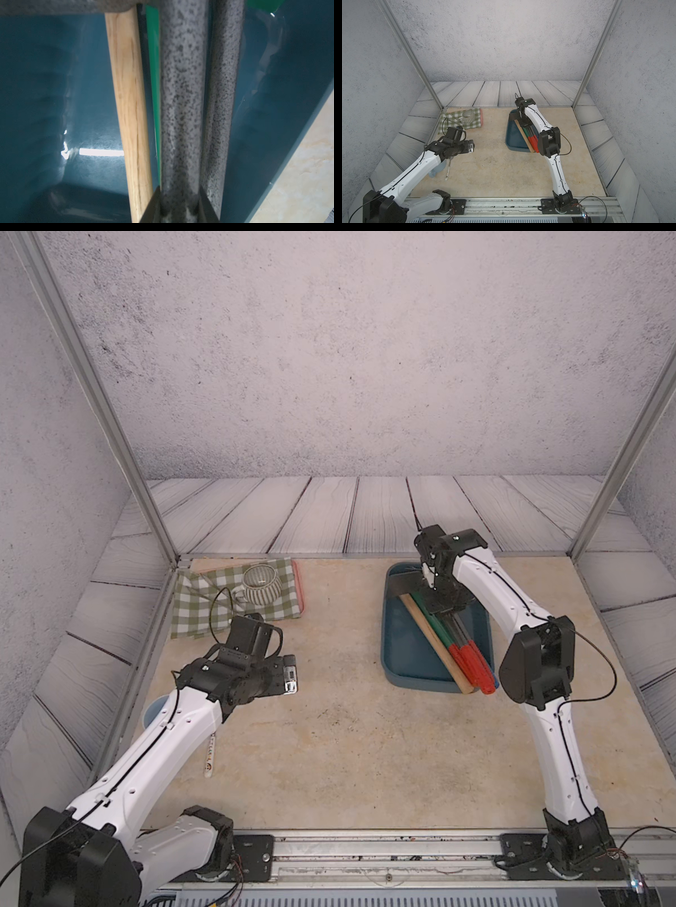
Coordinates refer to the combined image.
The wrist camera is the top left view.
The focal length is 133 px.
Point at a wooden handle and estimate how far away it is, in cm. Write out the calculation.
Position in the image: (128, 109)
Edges: (118, 117), (146, 114)
Size in pixels = sqrt((146 - 118)^2 + (117 - 114)^2) = 28 px
Physical size: about 2.4 cm
Depth = focal length * physical size / size in pixels = 133 * 2.4 / 28 = 11.4 cm
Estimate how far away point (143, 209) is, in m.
0.13
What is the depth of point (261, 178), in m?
0.15
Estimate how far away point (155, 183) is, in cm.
16.1
